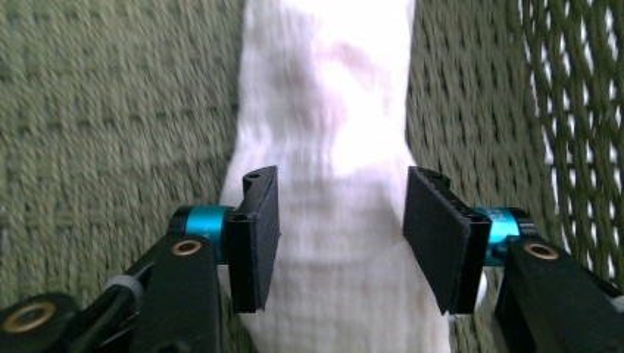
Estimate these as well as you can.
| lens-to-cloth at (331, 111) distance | 12 centimetres |
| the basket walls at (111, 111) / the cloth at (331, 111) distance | 9 centimetres |
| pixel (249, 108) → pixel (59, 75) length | 8 centimetres |
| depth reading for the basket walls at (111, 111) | 13 centimetres |
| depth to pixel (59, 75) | 13 centimetres |
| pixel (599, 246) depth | 14 centimetres |
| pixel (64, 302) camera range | 5 centimetres |
